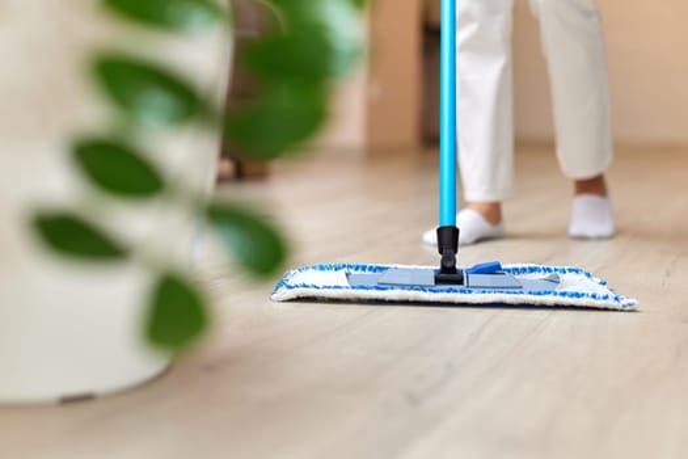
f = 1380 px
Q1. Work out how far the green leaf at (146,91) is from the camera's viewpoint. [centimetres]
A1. 83.6

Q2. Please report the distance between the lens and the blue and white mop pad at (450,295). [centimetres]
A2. 159.7

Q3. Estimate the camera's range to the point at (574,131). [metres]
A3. 2.222

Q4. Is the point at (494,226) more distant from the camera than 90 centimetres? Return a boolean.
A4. true

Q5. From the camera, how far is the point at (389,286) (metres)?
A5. 1.631

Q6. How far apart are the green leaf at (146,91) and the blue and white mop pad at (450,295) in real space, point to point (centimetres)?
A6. 81.4

